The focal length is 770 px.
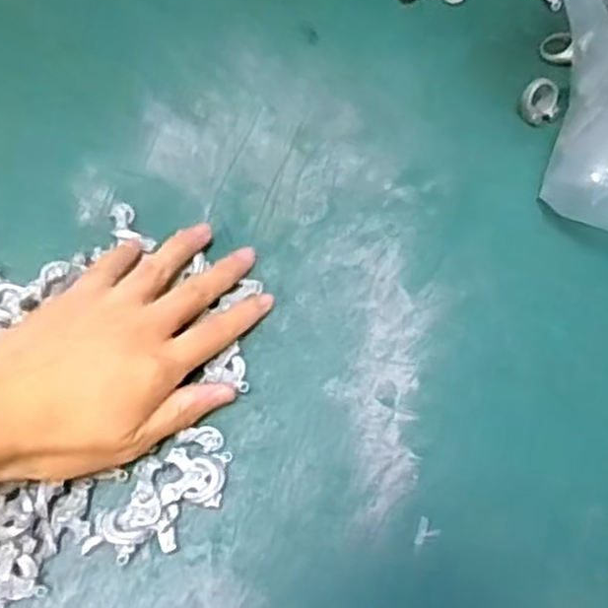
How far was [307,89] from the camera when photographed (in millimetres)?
485

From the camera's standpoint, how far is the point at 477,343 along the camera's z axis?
14.92 inches

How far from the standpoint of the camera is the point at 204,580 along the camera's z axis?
13.82 inches

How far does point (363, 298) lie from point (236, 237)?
81mm

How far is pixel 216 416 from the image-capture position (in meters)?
0.388

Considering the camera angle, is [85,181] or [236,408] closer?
[236,408]

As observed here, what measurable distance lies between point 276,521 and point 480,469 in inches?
3.93

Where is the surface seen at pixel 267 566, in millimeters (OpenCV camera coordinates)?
(-17, 122, 348)

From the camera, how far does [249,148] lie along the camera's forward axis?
1.546 ft

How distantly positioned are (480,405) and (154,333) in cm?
15.9

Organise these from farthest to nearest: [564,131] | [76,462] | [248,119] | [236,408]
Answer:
1. [248,119]
2. [564,131]
3. [236,408]
4. [76,462]

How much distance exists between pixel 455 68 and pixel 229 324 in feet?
0.713

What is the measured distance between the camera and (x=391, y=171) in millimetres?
449

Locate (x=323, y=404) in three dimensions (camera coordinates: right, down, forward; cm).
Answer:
(1.0, 5.1, 38.4)

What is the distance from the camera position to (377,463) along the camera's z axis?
0.363m

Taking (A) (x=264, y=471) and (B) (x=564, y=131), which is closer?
(A) (x=264, y=471)

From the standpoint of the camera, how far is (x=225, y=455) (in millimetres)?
377

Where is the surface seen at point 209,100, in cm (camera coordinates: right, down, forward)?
(-5.3, -11.7, 49.2)

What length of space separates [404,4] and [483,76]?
75 mm

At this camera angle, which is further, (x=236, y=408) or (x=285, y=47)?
(x=285, y=47)

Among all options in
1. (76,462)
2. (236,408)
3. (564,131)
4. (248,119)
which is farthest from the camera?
(248,119)

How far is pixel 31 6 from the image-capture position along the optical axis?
54.0cm

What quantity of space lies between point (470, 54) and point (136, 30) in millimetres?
205
